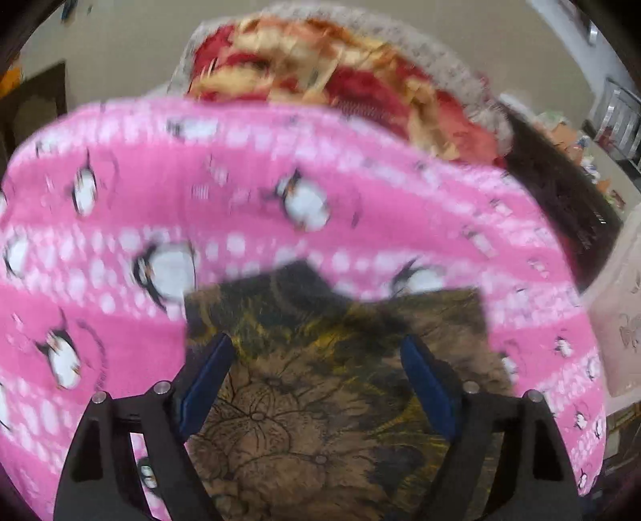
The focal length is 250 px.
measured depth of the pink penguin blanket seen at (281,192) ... 17.3 cm
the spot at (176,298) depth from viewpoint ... 14.6 cm
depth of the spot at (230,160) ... 16.3 cm
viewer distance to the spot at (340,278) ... 17.4 cm
